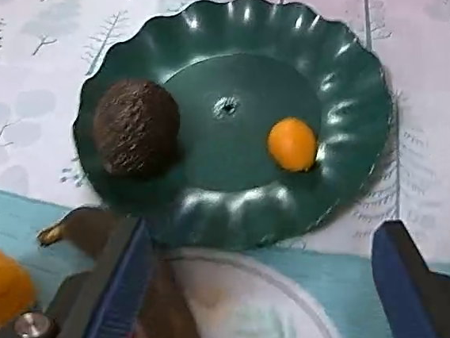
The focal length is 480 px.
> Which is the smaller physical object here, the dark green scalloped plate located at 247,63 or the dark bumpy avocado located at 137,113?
The dark bumpy avocado
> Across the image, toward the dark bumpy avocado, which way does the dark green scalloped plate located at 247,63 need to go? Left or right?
Left
